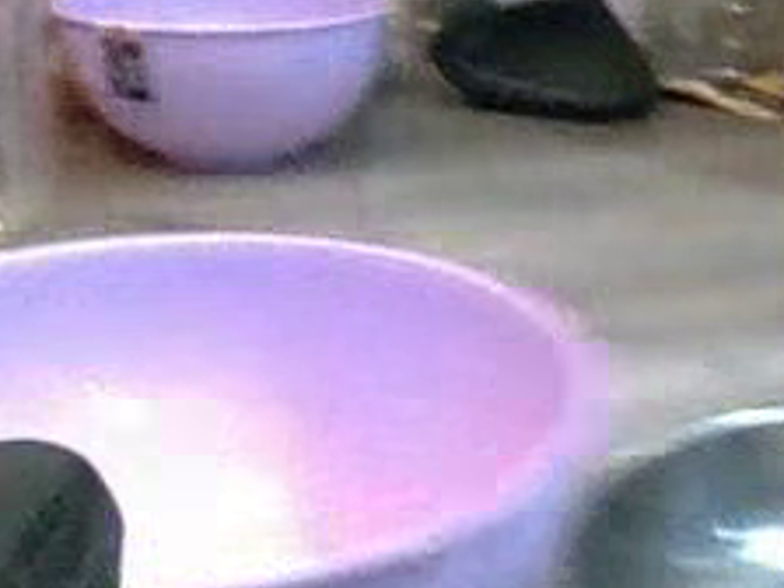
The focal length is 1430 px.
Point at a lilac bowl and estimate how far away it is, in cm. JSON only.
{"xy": [225, 71], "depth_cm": 53.0}
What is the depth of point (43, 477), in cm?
9.2
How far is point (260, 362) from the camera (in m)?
0.285
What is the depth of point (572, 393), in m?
0.229
